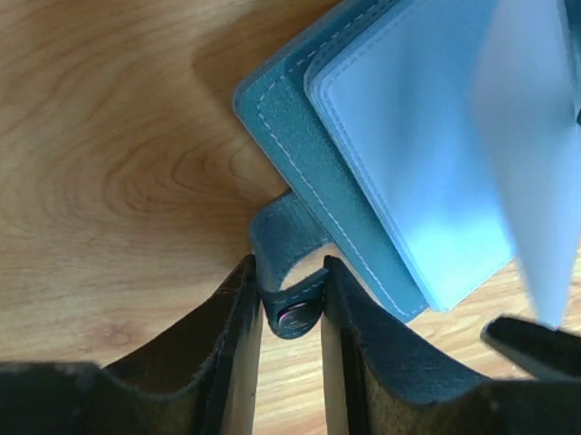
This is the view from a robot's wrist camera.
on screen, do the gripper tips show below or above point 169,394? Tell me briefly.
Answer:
The gripper tips appear above point 169,394 in the picture.
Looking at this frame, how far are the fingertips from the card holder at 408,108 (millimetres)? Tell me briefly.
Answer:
Around 56 millimetres to the card holder at 408,108.
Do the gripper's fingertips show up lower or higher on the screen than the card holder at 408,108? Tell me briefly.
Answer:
The gripper's fingertips are lower in the shot.
